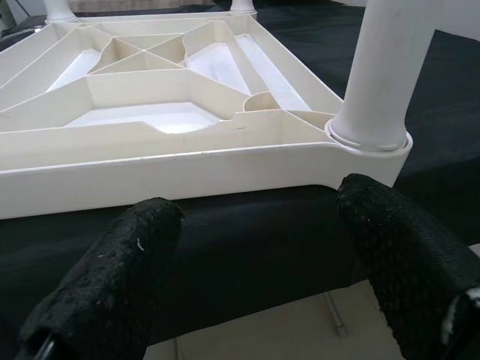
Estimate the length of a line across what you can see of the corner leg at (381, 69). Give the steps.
Real size: about 3.3 cm
Opposite edges: (352, 62), (417, 79)
Apparent size = sqrt((417 - 352)^2 + (79 - 62)^2) = 67 px
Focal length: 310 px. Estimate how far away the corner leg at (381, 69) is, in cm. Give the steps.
Depth = focal length * real size / apparent size = 310 * 3.3 / 67 = 15.3 cm
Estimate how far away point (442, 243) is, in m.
0.063
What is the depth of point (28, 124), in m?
0.231
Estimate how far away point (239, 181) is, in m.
0.184
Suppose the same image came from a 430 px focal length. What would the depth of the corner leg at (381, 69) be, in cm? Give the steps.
Depth = focal length * real size / apparent size = 430 * 3.3 / 67 = 21.2 cm
